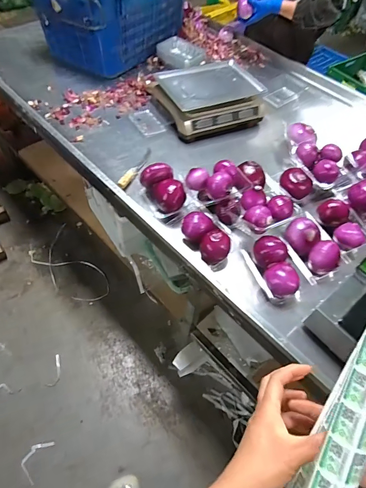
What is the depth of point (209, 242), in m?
0.709
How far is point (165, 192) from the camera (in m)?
0.749
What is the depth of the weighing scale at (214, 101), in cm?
99.8
